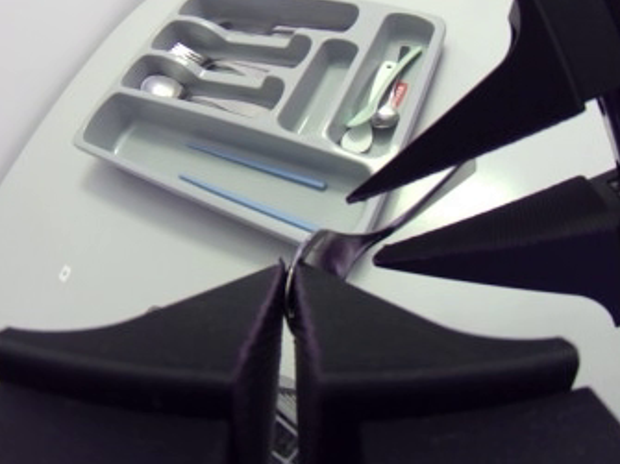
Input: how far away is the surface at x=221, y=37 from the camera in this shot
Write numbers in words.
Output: Forty-eight centimetres
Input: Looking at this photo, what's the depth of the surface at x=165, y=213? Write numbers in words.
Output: Forty-three centimetres
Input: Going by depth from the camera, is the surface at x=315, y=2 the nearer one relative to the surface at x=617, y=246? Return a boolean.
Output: False
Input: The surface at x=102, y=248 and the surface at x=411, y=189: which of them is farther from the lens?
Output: The surface at x=102, y=248
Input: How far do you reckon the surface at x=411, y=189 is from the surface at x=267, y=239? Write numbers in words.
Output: Fourteen centimetres
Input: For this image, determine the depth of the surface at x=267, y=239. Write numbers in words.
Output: Thirty-eight centimetres
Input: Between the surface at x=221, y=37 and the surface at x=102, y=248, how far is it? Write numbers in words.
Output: Thirty centimetres
